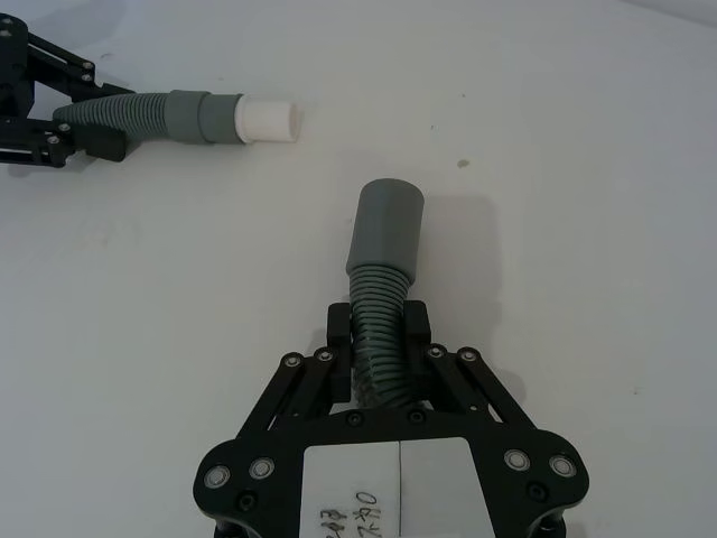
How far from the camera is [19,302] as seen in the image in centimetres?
20.6

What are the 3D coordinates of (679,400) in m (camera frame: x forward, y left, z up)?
(0.147, -0.108, -0.045)

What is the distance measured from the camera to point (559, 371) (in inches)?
6.17

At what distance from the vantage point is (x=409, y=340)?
0.158 m

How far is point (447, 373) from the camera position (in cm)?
14.3

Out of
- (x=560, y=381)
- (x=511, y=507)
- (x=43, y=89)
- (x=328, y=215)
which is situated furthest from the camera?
(x=43, y=89)

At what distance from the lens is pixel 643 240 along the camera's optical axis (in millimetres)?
173

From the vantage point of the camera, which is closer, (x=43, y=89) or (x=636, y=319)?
(x=636, y=319)

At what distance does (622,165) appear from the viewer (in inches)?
7.42

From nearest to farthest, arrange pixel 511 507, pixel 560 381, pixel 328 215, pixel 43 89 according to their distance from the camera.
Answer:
pixel 511 507 → pixel 560 381 → pixel 328 215 → pixel 43 89

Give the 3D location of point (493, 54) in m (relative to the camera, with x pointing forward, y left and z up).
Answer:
(0.228, -0.069, 0.112)

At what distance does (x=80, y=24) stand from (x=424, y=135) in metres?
0.259

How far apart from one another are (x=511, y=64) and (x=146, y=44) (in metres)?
0.223

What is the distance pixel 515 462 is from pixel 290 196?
149 millimetres

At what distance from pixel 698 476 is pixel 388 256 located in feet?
0.405

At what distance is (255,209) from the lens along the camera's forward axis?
20.8 centimetres

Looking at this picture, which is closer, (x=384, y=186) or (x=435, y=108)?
(x=384, y=186)

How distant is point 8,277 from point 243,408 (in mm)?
144

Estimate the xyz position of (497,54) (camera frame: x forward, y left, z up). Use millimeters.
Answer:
(227, -71, 111)

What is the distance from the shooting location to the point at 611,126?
0.649ft

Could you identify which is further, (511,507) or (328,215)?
(328,215)

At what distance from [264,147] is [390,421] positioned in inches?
6.27

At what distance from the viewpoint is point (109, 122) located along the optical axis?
22.5cm
